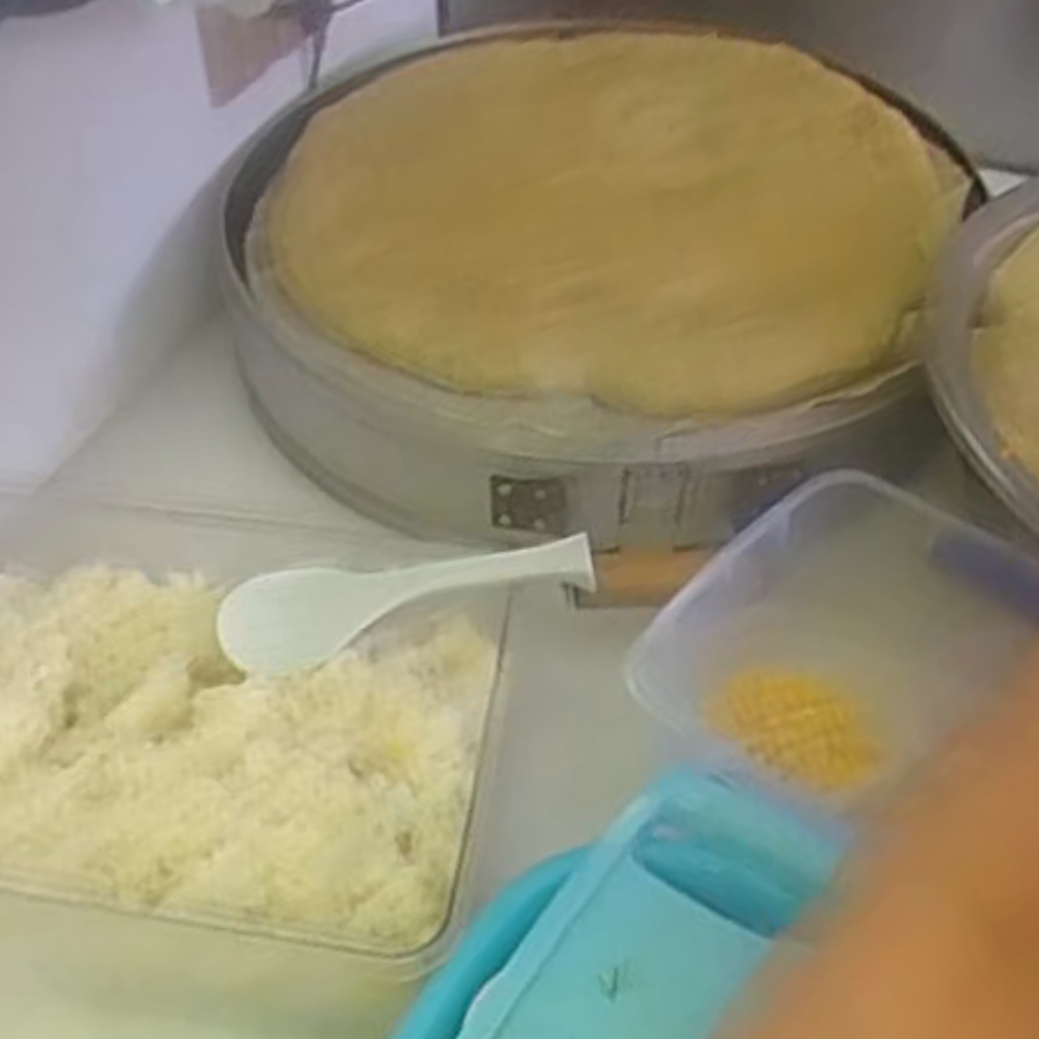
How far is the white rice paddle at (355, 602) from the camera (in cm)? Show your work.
Opposite edges: (215, 633), (592, 557)
True size ≈ 19.8 cm
Size in pixels = √((592 − 215)² + (633 − 557)²) = 385 px
Focal length ≈ 1320 px
Distance from the camera = focal length × true size ÷ size in pixels = 1320 × 19.8 ÷ 385 = 67.9 cm
